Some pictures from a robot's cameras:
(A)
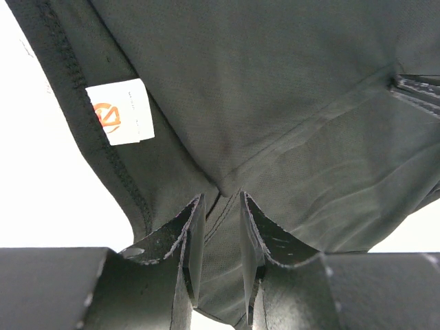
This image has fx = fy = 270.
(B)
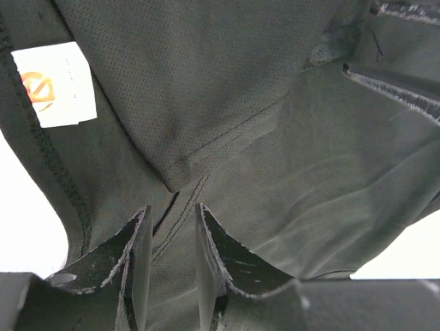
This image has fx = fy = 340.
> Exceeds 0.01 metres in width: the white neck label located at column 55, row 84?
Yes.
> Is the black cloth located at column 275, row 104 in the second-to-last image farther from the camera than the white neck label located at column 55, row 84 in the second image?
Yes.
